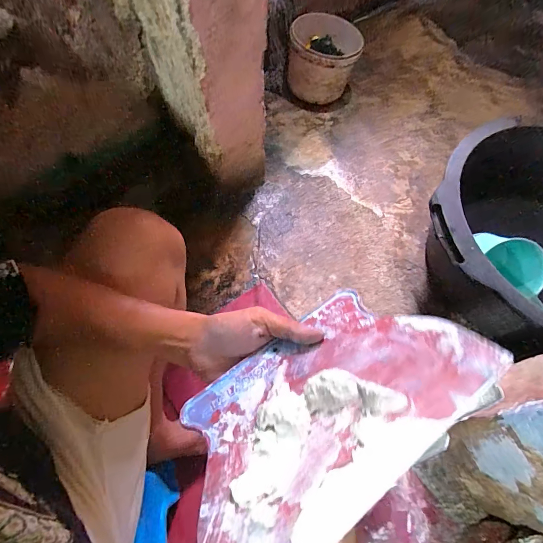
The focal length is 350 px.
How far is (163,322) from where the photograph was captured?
32.7 centimetres

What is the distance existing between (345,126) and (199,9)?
67.9 centimetres

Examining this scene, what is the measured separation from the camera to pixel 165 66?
664mm

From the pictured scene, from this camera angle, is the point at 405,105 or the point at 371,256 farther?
the point at 405,105

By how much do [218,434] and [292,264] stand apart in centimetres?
58.9

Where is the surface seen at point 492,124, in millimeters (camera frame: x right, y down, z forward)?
(496, -332, 759)

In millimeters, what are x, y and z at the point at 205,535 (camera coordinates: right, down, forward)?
(-37, 149, 205)

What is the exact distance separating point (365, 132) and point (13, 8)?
0.876 metres

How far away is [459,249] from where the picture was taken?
63.4 cm

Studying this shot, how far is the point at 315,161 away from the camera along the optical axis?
99.5 cm

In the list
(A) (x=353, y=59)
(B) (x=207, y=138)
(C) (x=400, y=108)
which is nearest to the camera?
(B) (x=207, y=138)

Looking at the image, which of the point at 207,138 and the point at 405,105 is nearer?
the point at 207,138

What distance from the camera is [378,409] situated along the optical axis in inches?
8.71

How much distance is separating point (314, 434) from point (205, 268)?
24.71 inches

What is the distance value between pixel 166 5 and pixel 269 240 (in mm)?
490

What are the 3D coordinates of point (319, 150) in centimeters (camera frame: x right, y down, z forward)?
(14.3, -35.9, 101.5)

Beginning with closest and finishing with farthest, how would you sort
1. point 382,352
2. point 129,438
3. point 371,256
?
point 382,352 < point 129,438 < point 371,256

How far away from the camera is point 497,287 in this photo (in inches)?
23.83

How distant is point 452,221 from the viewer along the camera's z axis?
0.652m

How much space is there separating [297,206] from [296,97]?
41.2 centimetres

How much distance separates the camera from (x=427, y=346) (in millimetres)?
248

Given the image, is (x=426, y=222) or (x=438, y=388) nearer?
(x=438, y=388)

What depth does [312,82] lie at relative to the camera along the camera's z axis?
3.361 ft
